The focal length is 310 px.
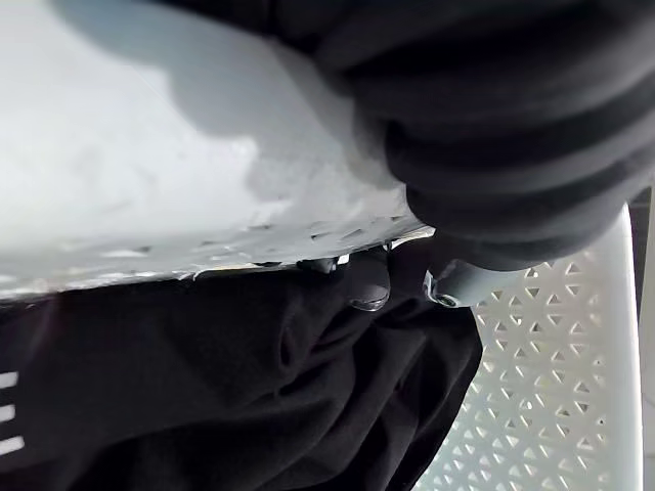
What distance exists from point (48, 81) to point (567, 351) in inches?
7.25

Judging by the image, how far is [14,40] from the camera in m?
0.033

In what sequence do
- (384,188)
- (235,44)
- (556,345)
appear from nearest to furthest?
(235,44), (384,188), (556,345)

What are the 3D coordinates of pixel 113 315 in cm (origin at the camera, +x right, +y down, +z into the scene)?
(-5.3, 1.4, 7.4)

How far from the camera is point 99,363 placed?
7.0 cm

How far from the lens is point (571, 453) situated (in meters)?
0.141

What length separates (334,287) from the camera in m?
0.103

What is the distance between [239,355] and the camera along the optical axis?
8.4cm

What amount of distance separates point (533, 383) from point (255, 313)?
146 millimetres

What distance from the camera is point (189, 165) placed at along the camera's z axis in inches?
1.87

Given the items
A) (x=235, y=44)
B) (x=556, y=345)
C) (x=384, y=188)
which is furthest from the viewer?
(x=556, y=345)

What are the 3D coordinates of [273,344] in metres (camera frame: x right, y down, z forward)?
(-0.017, 0.024, 0.086)

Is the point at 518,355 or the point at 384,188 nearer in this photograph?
the point at 384,188

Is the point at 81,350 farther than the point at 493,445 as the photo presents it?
No

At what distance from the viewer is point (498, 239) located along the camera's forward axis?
2.51 inches

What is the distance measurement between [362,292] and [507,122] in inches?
2.67

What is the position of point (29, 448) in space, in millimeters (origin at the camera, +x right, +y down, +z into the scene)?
(-63, 39, 62)

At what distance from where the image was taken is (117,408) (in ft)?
0.228

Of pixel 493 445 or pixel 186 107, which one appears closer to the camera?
pixel 186 107

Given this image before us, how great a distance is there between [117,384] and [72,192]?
0.166 ft

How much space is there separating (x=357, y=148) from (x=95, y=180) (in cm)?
4.3

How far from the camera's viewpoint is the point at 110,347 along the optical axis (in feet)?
0.234
